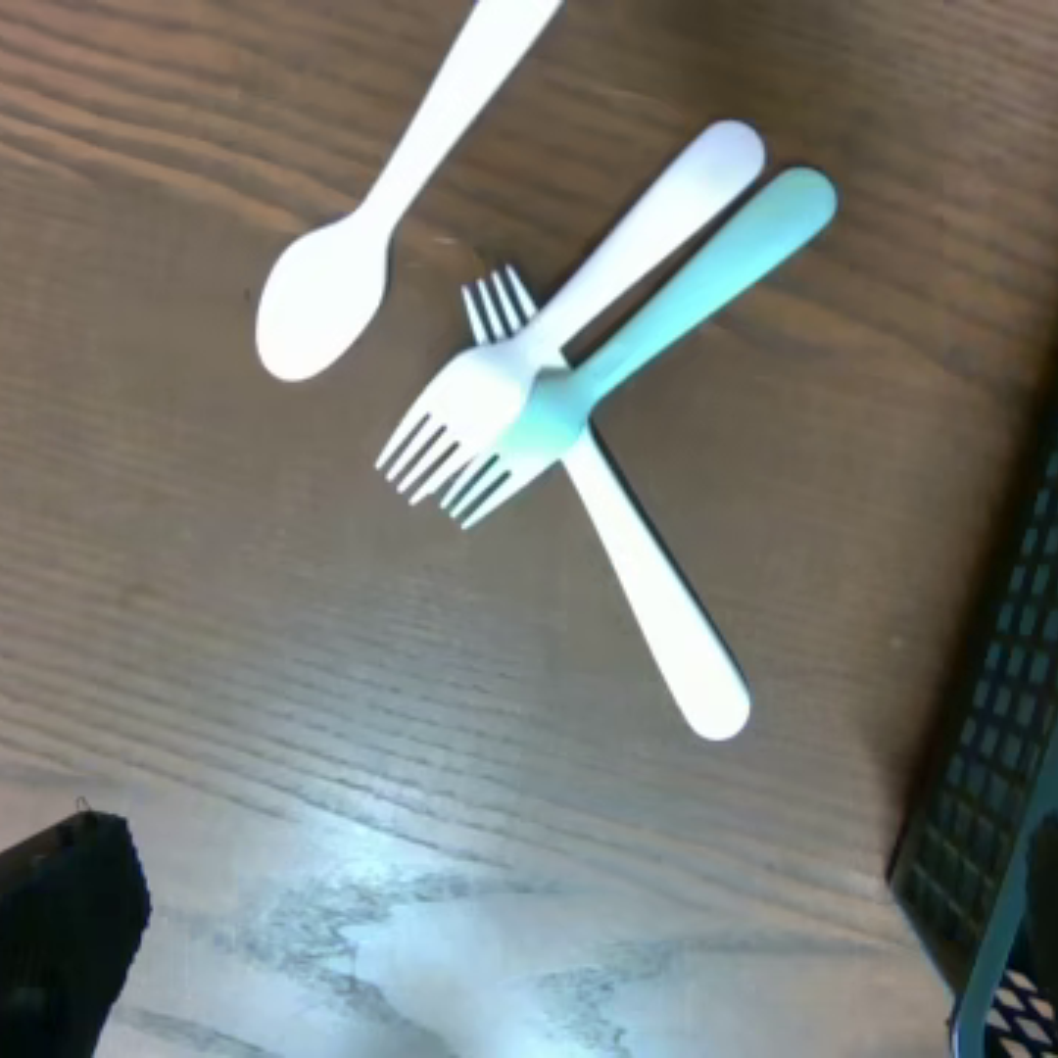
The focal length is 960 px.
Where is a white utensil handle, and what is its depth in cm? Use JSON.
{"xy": [689, 648], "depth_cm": 30.5}
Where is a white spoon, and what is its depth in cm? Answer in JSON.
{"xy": [321, 295], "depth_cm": 29.5}
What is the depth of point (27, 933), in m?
0.077
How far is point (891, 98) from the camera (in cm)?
30.8
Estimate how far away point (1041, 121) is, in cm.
31.1
